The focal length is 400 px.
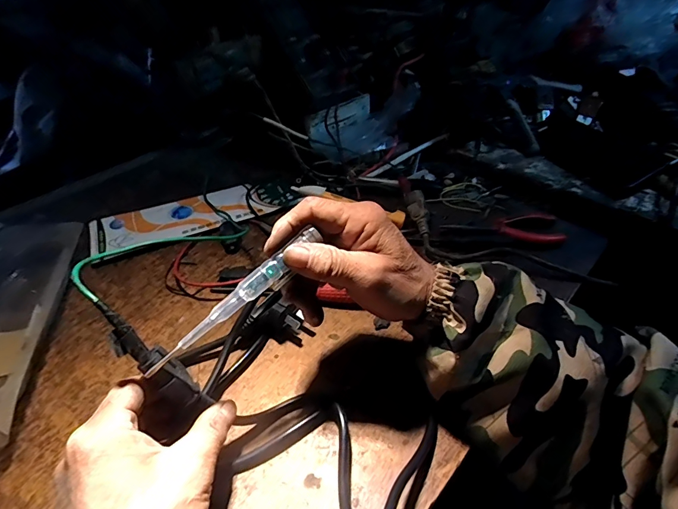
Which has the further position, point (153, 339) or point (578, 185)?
point (578, 185)

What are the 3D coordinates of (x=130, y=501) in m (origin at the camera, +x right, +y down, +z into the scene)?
(-0.109, 0.129, 0.217)

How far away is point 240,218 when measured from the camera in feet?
1.69

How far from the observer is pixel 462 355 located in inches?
10.84

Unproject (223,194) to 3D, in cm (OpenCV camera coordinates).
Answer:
(-15.7, -8.3, 56.1)

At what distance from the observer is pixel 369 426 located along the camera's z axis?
32.3 centimetres

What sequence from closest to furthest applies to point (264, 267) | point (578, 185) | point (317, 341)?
point (264, 267) → point (317, 341) → point (578, 185)

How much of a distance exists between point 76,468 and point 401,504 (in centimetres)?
20.1

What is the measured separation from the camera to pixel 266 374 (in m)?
0.36

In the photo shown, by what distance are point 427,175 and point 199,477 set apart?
457 mm

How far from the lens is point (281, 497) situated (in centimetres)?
28.8

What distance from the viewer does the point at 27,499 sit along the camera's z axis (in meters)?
0.30

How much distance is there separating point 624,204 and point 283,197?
43.0cm

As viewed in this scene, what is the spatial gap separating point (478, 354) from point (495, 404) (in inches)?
1.54

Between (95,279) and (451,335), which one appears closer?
(451,335)

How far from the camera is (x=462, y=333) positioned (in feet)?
0.90

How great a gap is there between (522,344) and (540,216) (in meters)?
0.26

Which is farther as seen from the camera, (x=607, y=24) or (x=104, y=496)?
(x=607, y=24)

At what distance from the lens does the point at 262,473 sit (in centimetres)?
30.0

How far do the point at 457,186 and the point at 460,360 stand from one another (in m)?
0.33

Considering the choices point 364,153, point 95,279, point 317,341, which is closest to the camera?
point 317,341

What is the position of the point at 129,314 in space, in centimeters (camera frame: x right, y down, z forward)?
(-20.9, 6.0, 41.6)

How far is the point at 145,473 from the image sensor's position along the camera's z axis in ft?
0.75
